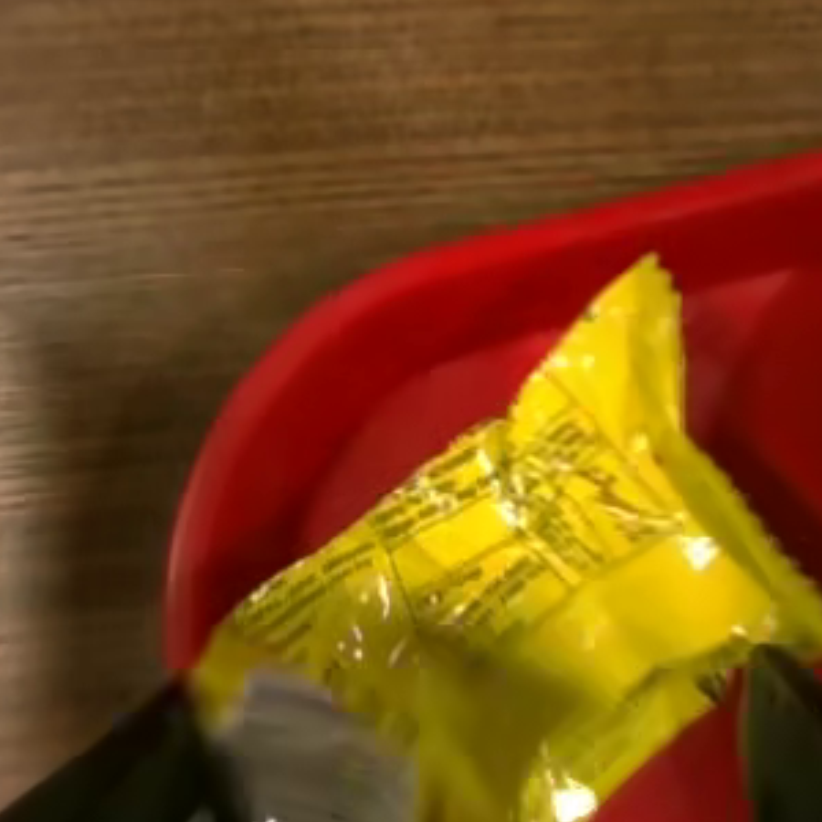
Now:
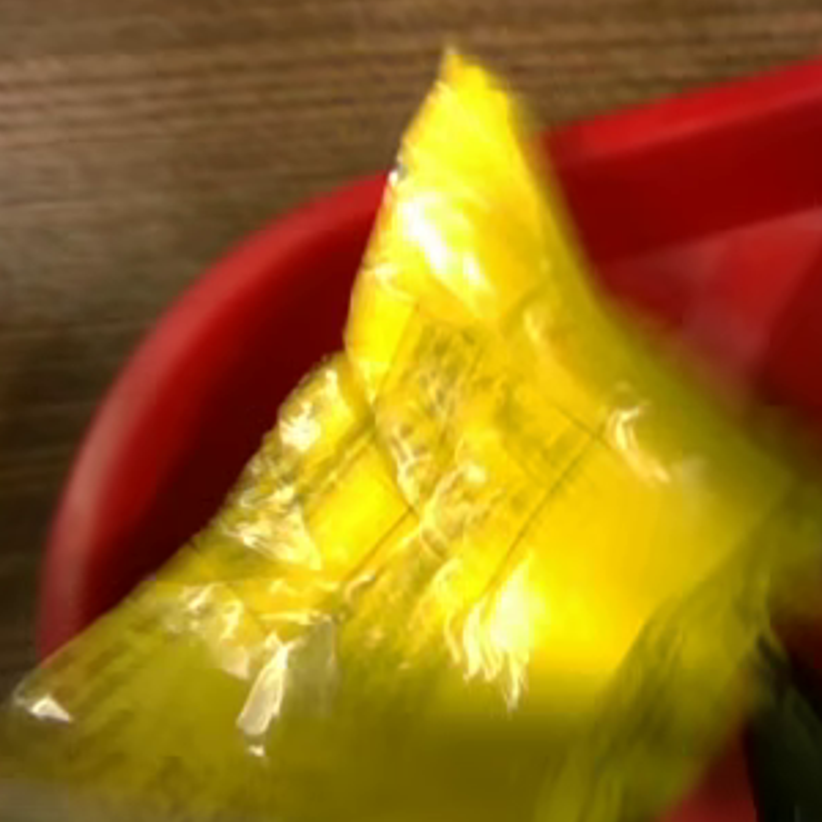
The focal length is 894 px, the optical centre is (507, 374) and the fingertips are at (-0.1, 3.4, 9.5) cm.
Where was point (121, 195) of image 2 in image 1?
[203, 268]
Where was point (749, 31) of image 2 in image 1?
[701, 140]
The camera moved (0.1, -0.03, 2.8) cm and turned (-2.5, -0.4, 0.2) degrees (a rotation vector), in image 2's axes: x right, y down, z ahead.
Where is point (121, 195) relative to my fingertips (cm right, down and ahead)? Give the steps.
Same point in image 1: (203, 268)
Lens distortion: small
Without the rotation = (203, 268) rotated by (2.5, 0.4, -0.2) degrees = (208, 230)
Parallax in x = 208 - 121 = 87 px
Pixels from centre = 208 - 507 = -299 px
Depth = (focal length × move right - pixels from centre × move ahead) / parallax = (894 × 0.1 - (-299) × 2.8) / 87 = (89.4 - (-837.2)) / 87 = 926.6 / 87 = 10.7 cm
Right of the camera = (x - centre x) × depth / focal length = (121 - 507) × 10.7 / 894 = -4.6 cm
Down from the camera = (y - centre y) × depth / focal length = (195 - 374) × 10.7 / 894 = -2.1 cm
From the fingertips = (right, down, depth) - fingertips = (-4.6, -2.1, 10.7) - (-0.1, 3.4, 9.5) = (-4.5, -5.5, 1.2) cm
Between the fingers? no
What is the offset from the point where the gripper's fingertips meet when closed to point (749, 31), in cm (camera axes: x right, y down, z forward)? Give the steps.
Same point in image 1: (701, 140)
Lens distortion: small
Without the rotation = (701, 140) rotated by (2.5, 0.4, -0.2) degrees = (709, 97)
Parallax in y = 97 - 31 = 66 px
Pixels from centre = 97 - 374 = -277 px
Depth = (focal length × move down - pixels from centre × move ahead) / parallax = (894 × (-0.03) - (-277) × 2.8) / 66 = (-26.82 - (-775.6)) / 66 = 748.78 / 66 = 11.3 cm
Right of the camera = (x - centre x) × depth / focal length = (749 - 507) × 11.3 / 894 = 3.1 cm
Down from the camera = (y - centre y) × depth / focal length = (31 - 374) × 11.3 / 894 = -4.3 cm
From the fingertips = (right, down, depth) - fingertips = (3.1, -4.3, 11.3) - (-0.1, 3.4, 9.5) = (3.2, -7.7, 1.8) cm
Between the fingers? no
